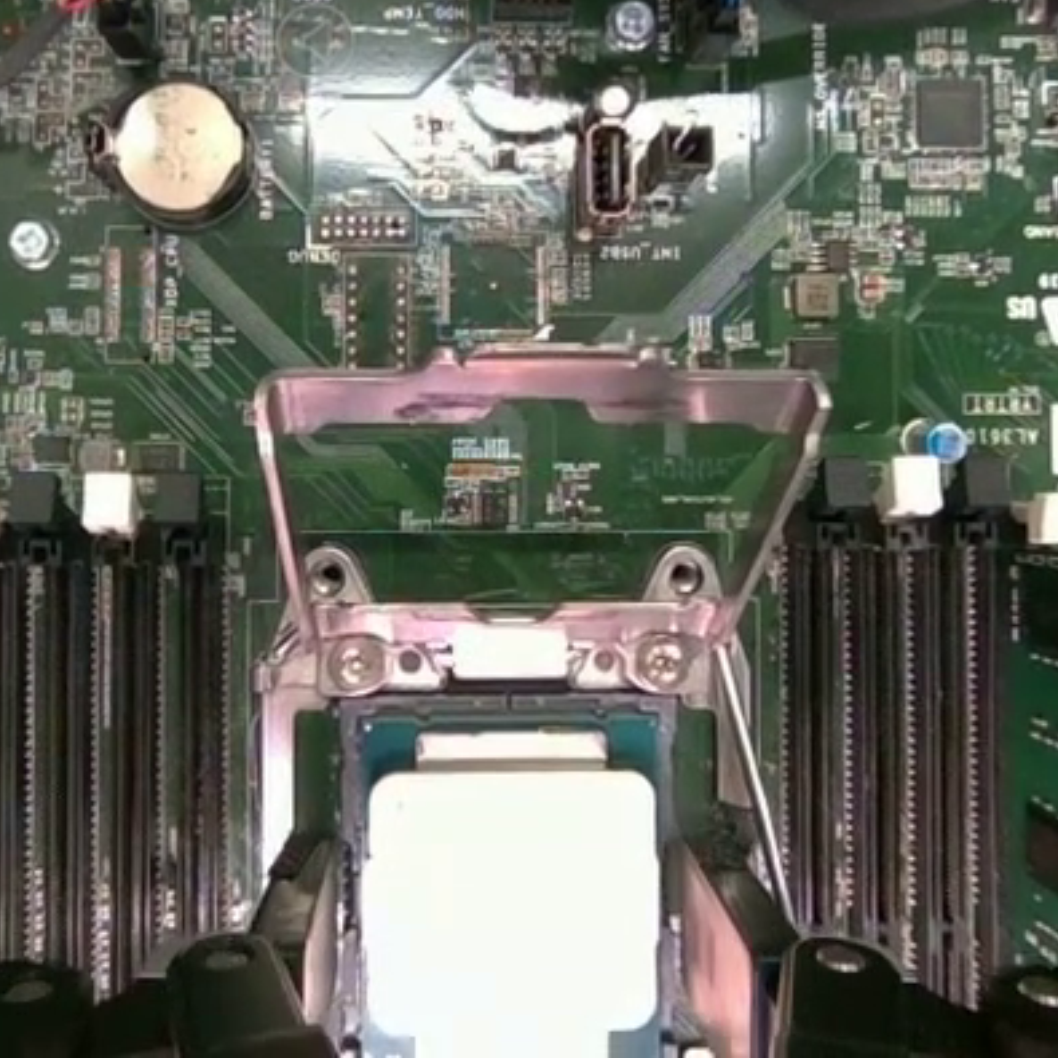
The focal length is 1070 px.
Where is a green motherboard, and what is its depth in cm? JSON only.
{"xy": [403, 124], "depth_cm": 17.0}
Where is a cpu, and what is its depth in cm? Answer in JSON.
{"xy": [507, 893], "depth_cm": 15.2}
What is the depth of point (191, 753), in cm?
16.4
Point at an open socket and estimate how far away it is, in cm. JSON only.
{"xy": [507, 716], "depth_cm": 16.0}
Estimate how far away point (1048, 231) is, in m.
0.171
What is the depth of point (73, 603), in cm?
16.2
